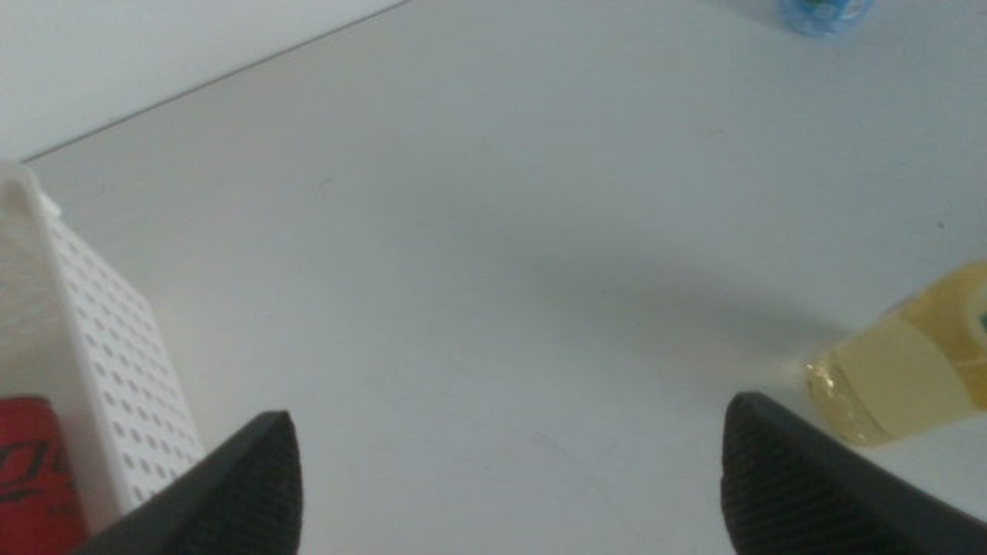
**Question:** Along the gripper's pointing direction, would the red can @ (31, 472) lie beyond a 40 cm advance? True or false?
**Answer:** false

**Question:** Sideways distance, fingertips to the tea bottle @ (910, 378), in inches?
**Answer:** right: 8 in

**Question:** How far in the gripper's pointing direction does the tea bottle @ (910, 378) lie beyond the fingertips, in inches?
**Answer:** 8 in

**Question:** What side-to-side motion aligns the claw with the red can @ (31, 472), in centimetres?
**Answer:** left: 24 cm

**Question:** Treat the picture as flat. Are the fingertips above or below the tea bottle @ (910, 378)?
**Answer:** below

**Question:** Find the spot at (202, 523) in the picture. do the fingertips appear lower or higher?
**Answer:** higher

